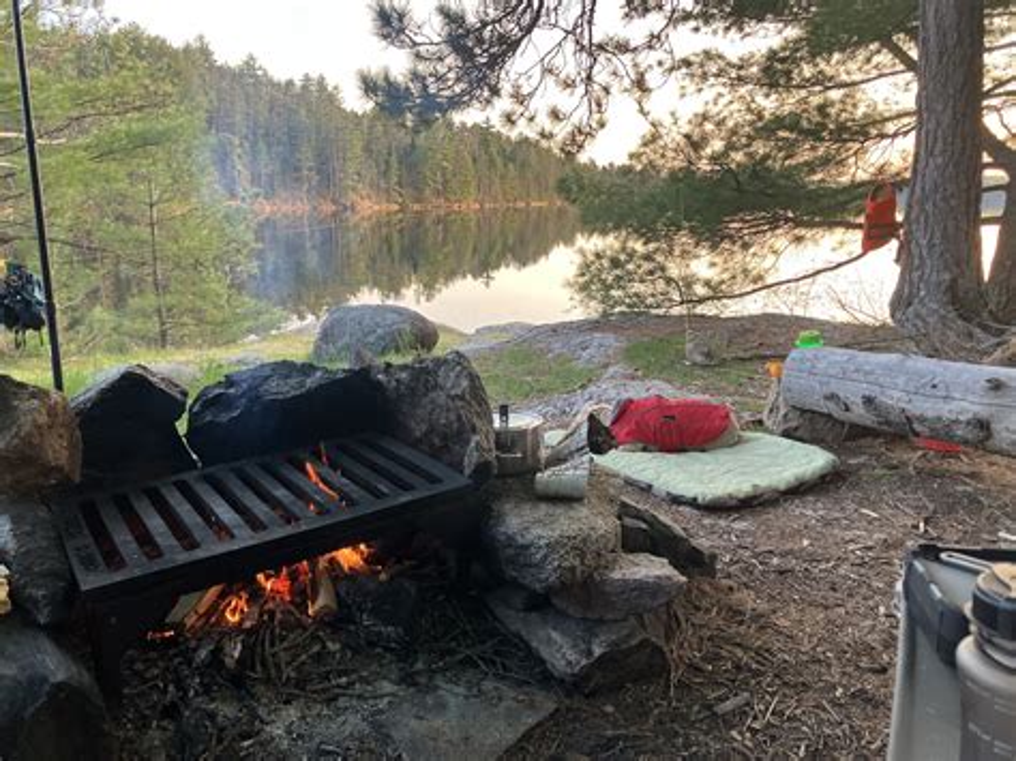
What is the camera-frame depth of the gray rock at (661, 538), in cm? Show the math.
Edge pixels: (619, 517), (716, 562)
Real size across the line of sight ≈ 33.6 cm
Size in pixels = √((716 − 619)² + (562 − 517)²) = 107 px
Focal length ≈ 750 px
Distance = focal length × real size / size in pixels = 750 × 33.6 / 107 = 235.5 cm
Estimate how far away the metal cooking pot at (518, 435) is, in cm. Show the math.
Edge pixels: (505, 403), (505, 475)
Real size across the line of sight ≈ 21.8 cm
Size in pixels = 475 − 403 = 72 px
Distance = focal length × real size / size in pixels = 750 × 21.8 / 72 = 227.1 cm
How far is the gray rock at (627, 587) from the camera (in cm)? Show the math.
Edge pixels: (572, 616), (667, 559)
Real size across the line of sight ≈ 27.4 cm
Size in pixels = √((667 − 572)² + (616 − 559)²) = 111 px
Distance = focal length × real size / size in pixels = 750 × 27.4 / 111 = 185.1 cm
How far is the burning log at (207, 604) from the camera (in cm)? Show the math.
Edge pixels: (224, 583), (188, 632)
Real size across the line of sight ≈ 15.2 cm
Size in pixels = √((224 − 188)² + (632 − 583)²) = 61 px
Distance = focal length × real size / size in pixels = 750 × 15.2 / 61 = 186.9 cm
